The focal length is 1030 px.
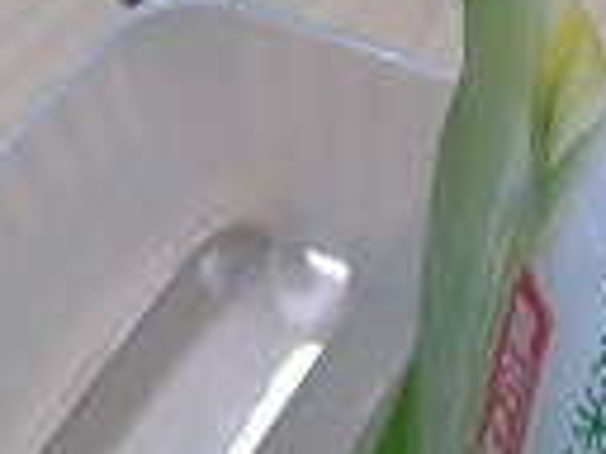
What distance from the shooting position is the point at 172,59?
0.949ft

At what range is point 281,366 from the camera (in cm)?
31.5

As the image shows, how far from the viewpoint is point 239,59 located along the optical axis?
0.289 m

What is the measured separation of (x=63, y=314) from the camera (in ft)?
0.990

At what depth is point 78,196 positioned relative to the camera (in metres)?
0.287

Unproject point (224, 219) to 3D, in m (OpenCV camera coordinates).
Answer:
(-0.026, -0.002, 0.339)

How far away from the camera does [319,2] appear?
40.7 centimetres

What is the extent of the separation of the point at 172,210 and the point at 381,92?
90 millimetres

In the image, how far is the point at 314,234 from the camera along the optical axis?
33.1cm

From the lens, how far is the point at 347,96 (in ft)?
0.913

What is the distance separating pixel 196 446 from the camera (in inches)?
11.87

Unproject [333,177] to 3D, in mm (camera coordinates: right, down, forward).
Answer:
(9, -14, 307)

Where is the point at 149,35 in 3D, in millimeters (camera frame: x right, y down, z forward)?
(-42, -52, 282)
